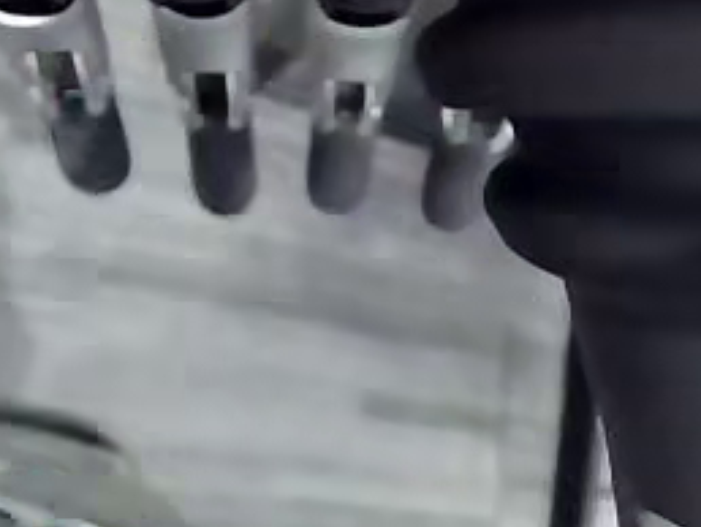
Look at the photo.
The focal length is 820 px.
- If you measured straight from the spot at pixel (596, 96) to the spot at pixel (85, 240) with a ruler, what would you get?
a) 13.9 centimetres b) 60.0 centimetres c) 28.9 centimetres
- b
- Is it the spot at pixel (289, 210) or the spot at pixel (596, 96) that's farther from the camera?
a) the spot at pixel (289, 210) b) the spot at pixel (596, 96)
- a
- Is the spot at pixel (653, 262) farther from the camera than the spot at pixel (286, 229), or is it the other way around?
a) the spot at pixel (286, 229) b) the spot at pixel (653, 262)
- a
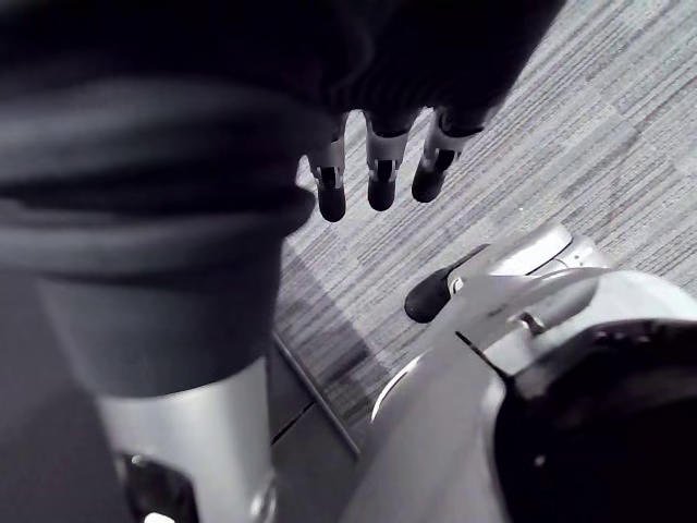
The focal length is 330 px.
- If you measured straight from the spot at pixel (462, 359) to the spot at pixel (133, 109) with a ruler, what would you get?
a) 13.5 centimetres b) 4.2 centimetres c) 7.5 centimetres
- a
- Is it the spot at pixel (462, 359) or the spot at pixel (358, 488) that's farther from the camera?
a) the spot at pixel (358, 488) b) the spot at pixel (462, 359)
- b
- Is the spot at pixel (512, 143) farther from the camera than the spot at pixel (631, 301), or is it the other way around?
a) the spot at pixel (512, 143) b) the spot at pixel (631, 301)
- a
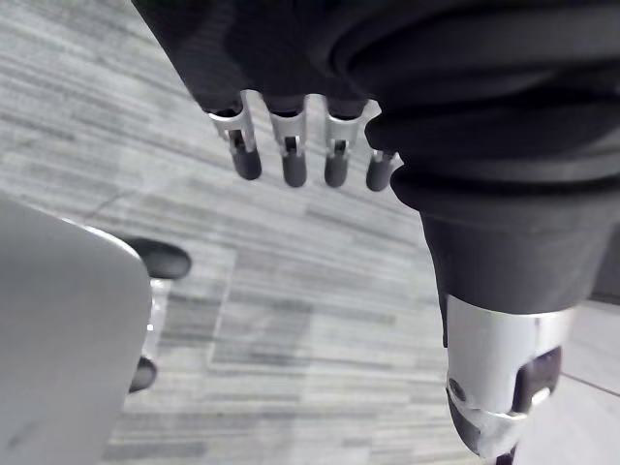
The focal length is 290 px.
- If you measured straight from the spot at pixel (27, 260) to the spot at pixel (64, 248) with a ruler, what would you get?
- 1.8 centimetres.
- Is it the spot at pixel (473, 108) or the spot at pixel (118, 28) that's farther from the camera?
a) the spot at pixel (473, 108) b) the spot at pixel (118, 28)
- b
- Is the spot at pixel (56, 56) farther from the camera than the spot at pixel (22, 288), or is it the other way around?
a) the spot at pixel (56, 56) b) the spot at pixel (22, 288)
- a
